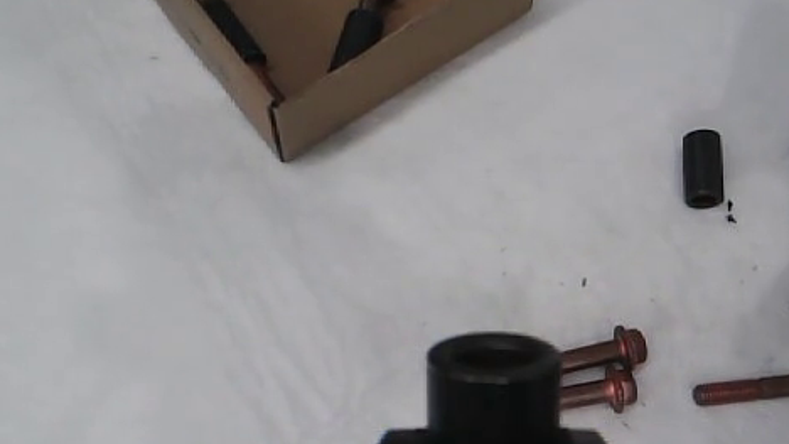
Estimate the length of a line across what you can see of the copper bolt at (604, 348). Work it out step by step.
True size ~ 3.1 cm
Endpoints: (571, 350), (646, 346)
Apparent size = sqrt((646 - 571)**2 + (350 - 346)**2) = 75 px
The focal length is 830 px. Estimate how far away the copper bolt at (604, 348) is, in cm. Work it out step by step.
Distance from the camera = focal length * true size / apparent size = 830 * 3.1 / 75 = 34.3 cm
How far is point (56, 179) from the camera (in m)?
0.348
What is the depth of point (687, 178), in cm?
37.8
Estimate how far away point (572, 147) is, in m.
0.383
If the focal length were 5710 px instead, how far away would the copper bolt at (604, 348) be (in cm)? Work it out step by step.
Distance from the camera = focal length * true size / apparent size = 5710 * 3.1 / 75 = 236.0 cm
